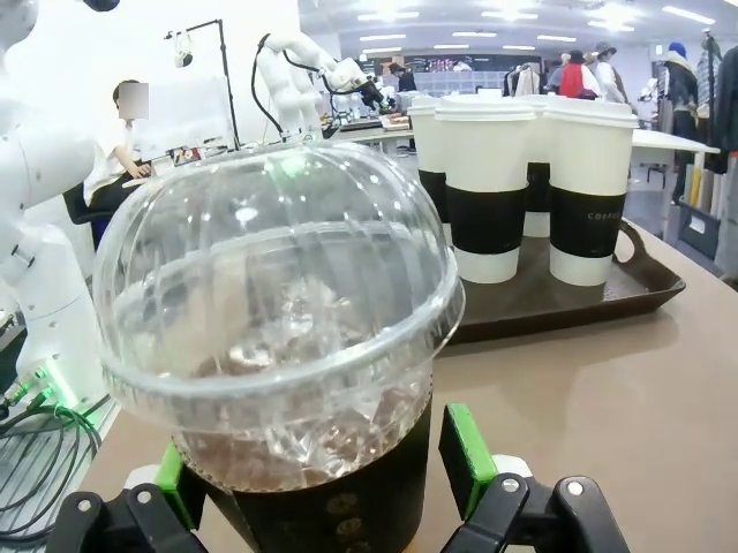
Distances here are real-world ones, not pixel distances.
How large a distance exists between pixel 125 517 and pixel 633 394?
287 mm

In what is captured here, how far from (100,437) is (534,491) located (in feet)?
1.71

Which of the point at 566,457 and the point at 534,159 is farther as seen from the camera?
the point at 534,159

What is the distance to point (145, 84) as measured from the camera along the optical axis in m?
1.95

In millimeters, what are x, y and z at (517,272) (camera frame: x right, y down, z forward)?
(151, -16, 412)

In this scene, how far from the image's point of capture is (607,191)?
0.31 meters

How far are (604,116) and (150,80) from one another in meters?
2.42

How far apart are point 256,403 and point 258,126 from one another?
2.38 meters

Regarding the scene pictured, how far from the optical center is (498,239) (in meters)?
0.36

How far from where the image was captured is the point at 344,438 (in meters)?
0.08

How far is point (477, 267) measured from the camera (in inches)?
15.17

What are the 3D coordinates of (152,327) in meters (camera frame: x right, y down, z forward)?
(-0.042, 0.008, 0.073)

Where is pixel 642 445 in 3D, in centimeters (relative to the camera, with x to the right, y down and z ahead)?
(16.2, 9.3, 19.8)

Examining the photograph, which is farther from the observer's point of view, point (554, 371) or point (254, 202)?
point (554, 371)

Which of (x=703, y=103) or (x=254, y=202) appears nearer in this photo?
(x=254, y=202)

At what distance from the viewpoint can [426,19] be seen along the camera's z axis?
4883mm

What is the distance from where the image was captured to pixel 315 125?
2.46 meters

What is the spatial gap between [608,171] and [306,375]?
1.095 feet

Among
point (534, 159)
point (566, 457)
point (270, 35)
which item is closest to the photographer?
point (566, 457)

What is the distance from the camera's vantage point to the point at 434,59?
524.8 cm

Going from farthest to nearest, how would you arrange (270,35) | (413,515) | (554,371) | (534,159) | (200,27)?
(200,27)
(270,35)
(534,159)
(554,371)
(413,515)

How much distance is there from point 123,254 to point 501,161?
0.31 metres

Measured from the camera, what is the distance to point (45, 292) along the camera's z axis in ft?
1.38
